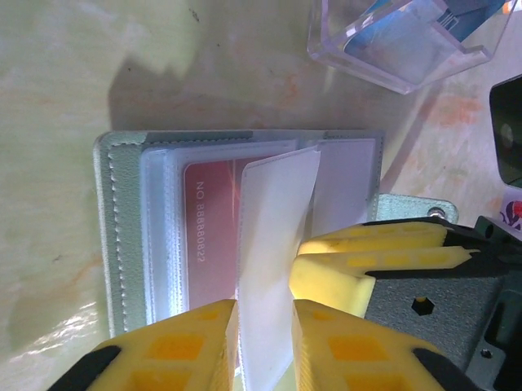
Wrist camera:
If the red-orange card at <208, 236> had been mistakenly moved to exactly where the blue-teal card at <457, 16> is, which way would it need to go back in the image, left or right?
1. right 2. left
2. left
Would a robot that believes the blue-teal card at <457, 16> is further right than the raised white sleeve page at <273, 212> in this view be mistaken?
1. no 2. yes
1. no
